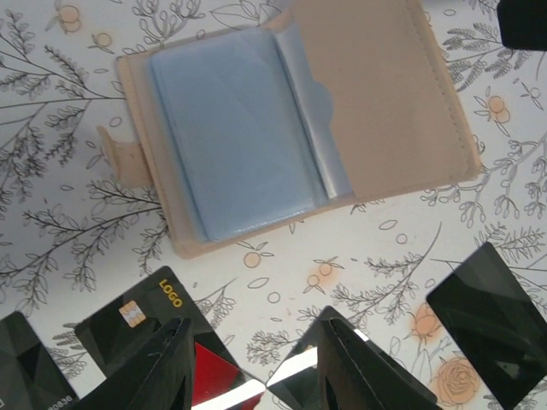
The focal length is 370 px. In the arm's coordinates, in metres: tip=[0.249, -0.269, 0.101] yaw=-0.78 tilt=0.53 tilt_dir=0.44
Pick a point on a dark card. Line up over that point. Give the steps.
Dark card: at (482, 305)
Going straight down, the gripper lands at: (221, 283)
Error right in the picture ≈ 0.151 m
Error up in the picture ≈ -0.018 m
Picture right, in the arm's axes = (cos(yaw), sin(yaw)) = (cos(-0.78), sin(-0.78)) = (0.711, -0.703)
Picture up, in the arm's axes = (-sin(yaw), cos(yaw)) = (0.703, 0.711)
Move = error right × picture right + error up × picture up = 0.151 × (0.711, -0.703) + (-0.018) × (0.703, 0.711) = (0.095, -0.119) m
Target = tip + move = (0.249, -0.269) + (0.095, -0.119) = (0.344, -0.388) m
Length of the move = √(0.095² + (-0.119)²) = 0.152 m
Lined up already (within 0.02 m)? 0.152 ≥ 0.02, so no
